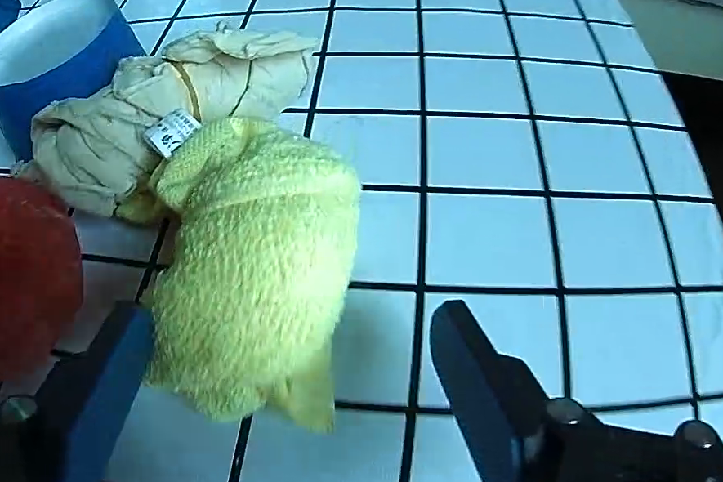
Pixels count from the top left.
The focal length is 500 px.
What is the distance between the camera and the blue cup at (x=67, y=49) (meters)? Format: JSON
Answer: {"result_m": 0.190}
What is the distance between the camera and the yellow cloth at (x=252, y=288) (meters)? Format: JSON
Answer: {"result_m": 0.111}
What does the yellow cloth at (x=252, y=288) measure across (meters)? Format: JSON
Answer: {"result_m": 0.042}
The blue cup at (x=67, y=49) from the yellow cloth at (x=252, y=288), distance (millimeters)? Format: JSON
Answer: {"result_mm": 140}
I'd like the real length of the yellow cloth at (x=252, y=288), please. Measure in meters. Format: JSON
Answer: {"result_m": 0.080}
